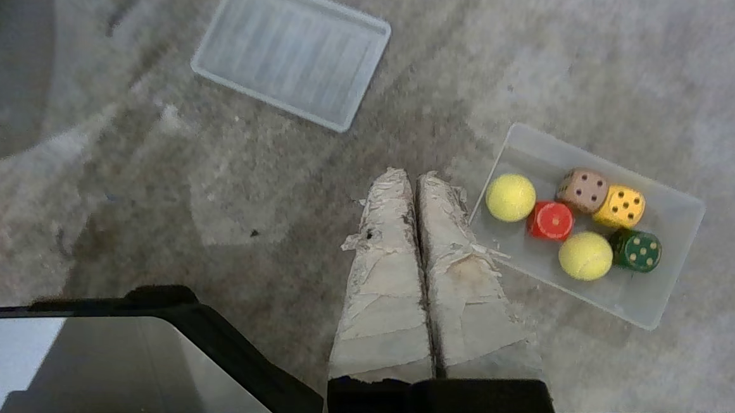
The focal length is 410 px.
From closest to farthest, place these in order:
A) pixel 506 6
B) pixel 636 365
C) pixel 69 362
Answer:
pixel 69 362 < pixel 636 365 < pixel 506 6

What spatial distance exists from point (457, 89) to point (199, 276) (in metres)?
0.487

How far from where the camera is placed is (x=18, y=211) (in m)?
0.660

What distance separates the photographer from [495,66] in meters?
0.615

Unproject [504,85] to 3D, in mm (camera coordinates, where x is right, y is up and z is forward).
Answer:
(208, 184, 611)

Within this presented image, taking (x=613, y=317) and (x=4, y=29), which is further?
(x=4, y=29)

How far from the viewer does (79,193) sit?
0.654 meters

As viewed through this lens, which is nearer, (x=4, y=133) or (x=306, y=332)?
(x=306, y=332)

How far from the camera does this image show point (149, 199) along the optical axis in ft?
2.109

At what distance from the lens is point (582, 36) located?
609 mm

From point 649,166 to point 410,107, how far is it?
36.3cm

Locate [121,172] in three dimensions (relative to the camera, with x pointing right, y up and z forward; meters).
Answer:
(-0.391, 0.054, 0.651)

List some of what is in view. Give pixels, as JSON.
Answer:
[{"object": "clear box", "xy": [628, 290]}]

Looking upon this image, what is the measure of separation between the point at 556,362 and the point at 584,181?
0.849ft

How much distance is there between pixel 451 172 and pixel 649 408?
0.433 meters

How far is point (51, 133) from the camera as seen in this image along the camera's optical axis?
667 mm

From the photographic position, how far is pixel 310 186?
622mm

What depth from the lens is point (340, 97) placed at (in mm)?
629
